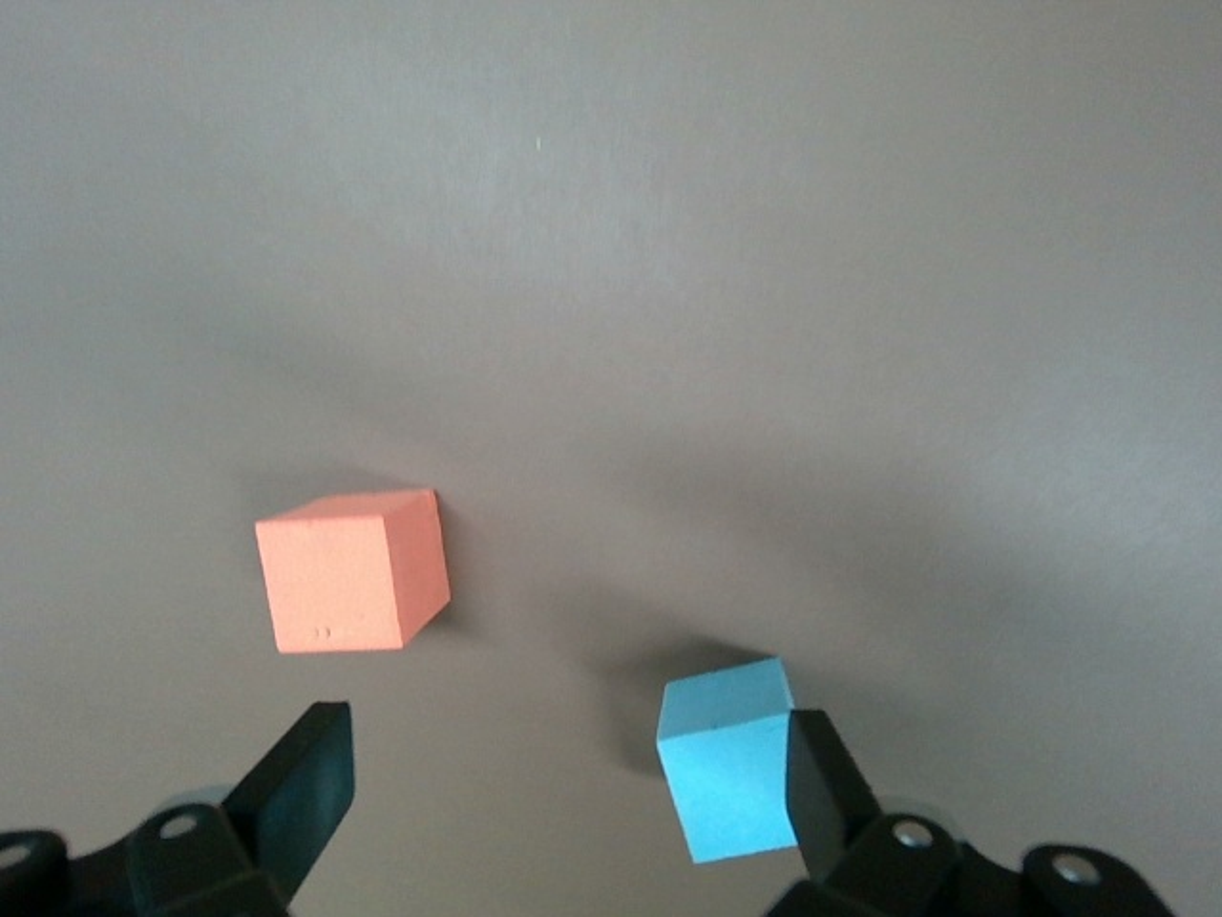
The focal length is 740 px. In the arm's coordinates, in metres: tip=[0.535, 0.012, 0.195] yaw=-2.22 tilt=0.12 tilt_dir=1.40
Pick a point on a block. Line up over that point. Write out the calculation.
Block: pixel (354, 562)
Going straight down, the gripper lands at: (639, 534)
Offset right in the picture ~ -0.118 m
Offset up in the picture ~ 0.002 m
Picture right, in the arm's axes = (cos(yaw), sin(yaw)) = (cos(-2.22), sin(-2.22)) = (-0.605, -0.797)
Picture up, in the arm's axes = (-sin(yaw), cos(yaw)) = (0.797, -0.605)
Move = offset right * picture right + offset up * picture up = -0.118 * (-0.605, -0.797) + 0.002 * (0.797, -0.605) = (0.073, 0.093) m
Target = tip + move = (0.535, 0.012) + (0.073, 0.093) = (0.608, 0.105) m
Distance to move = sqrt(0.073**2 + 0.093**2) = 0.118 m
Lined up before moving (within 0.02 m)? 0.118 >= 0.02, so no
